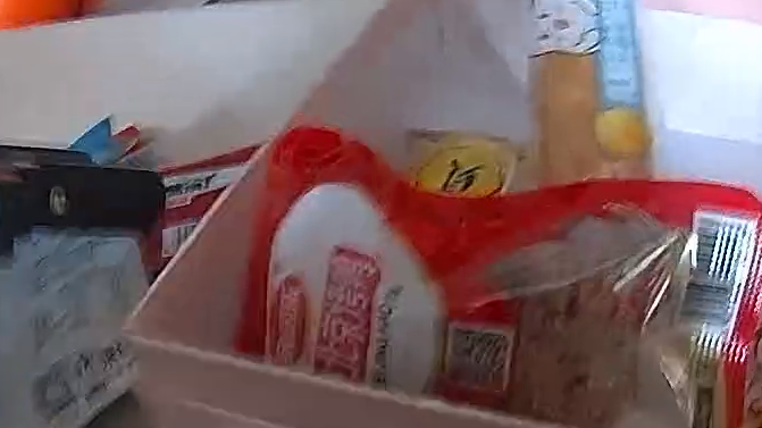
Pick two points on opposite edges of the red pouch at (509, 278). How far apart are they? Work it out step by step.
True span ≈ 12.5 cm
Edges: (254, 227), (754, 327)
Apparent span = √((754 − 254)² + (327 − 227)²) = 510 px
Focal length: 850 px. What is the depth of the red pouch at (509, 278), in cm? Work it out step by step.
Depth = focal length × true span ÷ apparent span = 850 × 12.5 ÷ 510 = 20.8 cm
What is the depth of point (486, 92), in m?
0.304
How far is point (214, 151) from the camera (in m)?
0.335
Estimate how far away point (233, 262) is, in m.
0.204
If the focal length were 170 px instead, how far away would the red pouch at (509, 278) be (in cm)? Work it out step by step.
Depth = focal length × true span ÷ apparent span = 170 × 12.5 ÷ 510 = 4.2 cm
